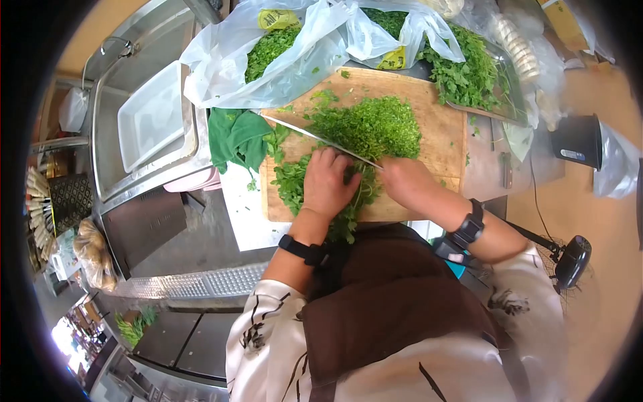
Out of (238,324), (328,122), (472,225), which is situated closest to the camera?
(238,324)

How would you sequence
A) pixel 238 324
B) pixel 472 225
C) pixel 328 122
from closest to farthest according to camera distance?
pixel 238 324 < pixel 472 225 < pixel 328 122

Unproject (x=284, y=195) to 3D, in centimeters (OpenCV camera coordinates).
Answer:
(-11.0, -1.5, 39.0)

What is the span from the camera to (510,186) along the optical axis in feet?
1.644

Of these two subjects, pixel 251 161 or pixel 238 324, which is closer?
pixel 238 324

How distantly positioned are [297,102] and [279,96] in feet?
0.152

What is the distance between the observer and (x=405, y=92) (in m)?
0.399

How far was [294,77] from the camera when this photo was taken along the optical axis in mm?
330

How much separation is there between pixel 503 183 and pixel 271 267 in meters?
0.685

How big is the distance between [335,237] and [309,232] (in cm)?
9.1

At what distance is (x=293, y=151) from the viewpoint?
0.400 metres

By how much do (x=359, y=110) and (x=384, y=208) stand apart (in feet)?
0.718

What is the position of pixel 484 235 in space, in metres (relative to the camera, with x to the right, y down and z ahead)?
(0.213, 0.049, 0.252)

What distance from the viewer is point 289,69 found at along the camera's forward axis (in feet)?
1.047

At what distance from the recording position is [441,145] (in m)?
0.437

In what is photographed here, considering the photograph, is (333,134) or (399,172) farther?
(333,134)

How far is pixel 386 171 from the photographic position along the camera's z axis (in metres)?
0.314

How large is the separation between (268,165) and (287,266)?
8.31 inches

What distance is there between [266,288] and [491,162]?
0.653 m

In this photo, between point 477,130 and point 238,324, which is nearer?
point 238,324

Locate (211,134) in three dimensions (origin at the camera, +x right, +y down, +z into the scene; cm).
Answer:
(-28.3, -15.0, 36.7)

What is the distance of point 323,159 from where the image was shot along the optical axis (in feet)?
1.128

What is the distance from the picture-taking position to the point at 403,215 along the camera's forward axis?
45.3 centimetres
